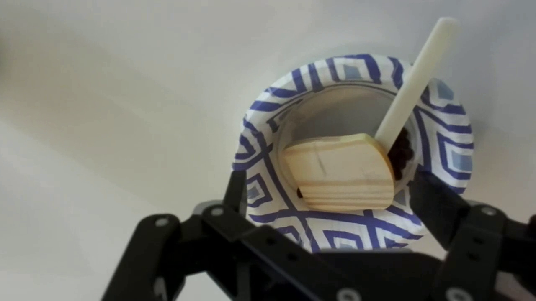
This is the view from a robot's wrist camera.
Input: Looking at the wooden block at pixel (339, 165), how wide is it (metres)?
Output: The wooden block at pixel (339, 165) has a width of 0.068 m.
Input: In this picture, how far from the camera is the wooden block at pixel (339, 165) (metres)?
Output: The wooden block at pixel (339, 165) is at a depth of 0.203 m.
